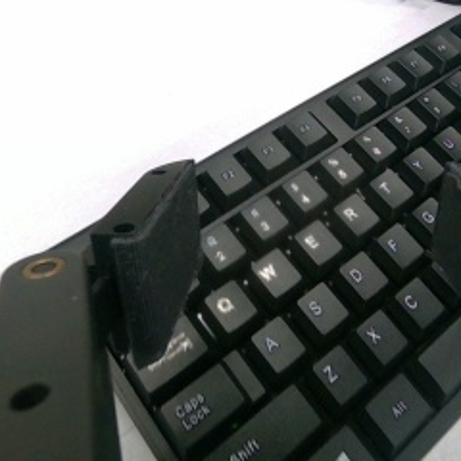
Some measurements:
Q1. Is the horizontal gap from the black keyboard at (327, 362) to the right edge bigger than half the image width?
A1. no

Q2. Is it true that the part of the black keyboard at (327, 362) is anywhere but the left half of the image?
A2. yes

